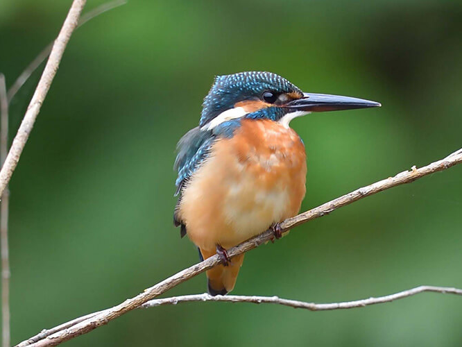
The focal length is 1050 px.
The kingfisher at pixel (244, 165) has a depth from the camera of 47.6cm.
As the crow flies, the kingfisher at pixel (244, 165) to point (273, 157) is 1.4cm.
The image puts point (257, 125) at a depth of 49.0cm.
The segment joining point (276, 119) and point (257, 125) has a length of 1.3cm.
